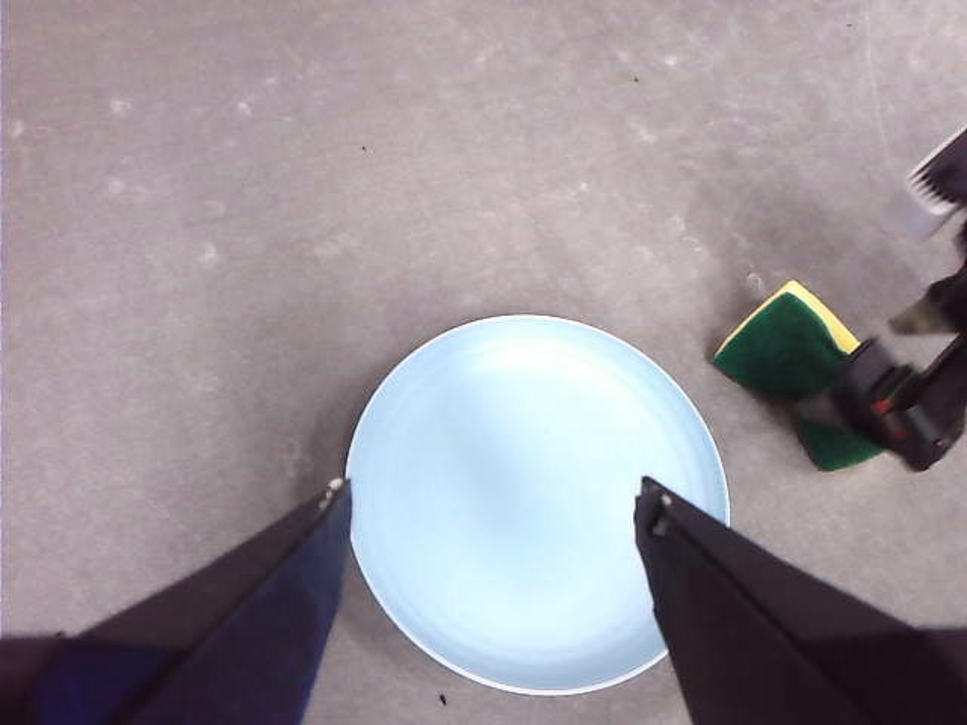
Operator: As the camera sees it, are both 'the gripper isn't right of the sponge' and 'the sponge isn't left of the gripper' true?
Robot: yes
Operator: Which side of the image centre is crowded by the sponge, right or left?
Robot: right
